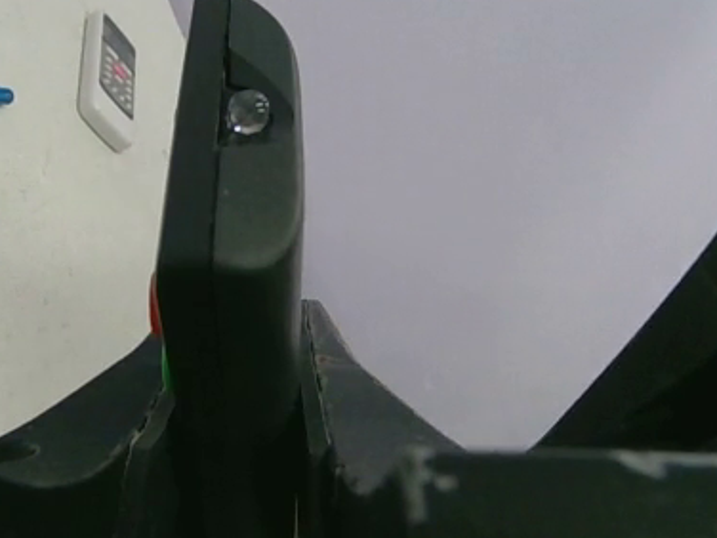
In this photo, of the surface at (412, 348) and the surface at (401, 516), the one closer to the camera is the surface at (401, 516).
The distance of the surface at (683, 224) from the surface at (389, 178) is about 11.9 inches.
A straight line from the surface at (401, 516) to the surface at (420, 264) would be 31.8 inches long.
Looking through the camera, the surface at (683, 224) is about 31.1 inches away.
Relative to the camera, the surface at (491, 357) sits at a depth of 32.8 inches.
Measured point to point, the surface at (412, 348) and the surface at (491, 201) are 7.2 inches apart.
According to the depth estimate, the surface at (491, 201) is 32.3 inches from the camera.
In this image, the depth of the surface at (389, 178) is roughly 33.0 inches.
